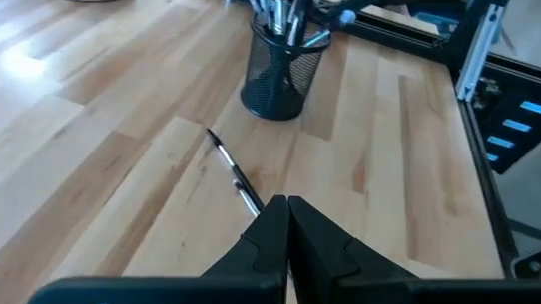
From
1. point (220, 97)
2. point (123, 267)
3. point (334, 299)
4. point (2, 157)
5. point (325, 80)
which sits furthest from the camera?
point (325, 80)

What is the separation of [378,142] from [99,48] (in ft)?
1.24

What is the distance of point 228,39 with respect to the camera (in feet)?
1.62

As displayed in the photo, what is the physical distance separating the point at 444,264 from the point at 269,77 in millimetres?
253

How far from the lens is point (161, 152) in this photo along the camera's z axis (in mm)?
319

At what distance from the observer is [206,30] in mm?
500

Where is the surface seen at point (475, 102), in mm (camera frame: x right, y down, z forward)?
(388, -94, 620)

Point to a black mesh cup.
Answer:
(282, 67)

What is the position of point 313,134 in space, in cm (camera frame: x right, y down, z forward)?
(5.1, -2.1, 38.7)

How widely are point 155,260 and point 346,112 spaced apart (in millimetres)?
299

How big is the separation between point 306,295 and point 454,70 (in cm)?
62.5

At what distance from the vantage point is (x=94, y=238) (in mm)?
246

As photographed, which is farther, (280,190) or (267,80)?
(267,80)

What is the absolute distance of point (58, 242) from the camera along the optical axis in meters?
0.24

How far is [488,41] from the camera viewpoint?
52.4cm

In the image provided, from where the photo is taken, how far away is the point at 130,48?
0.43 metres

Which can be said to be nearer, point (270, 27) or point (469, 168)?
point (270, 27)

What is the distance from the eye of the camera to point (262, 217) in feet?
0.28
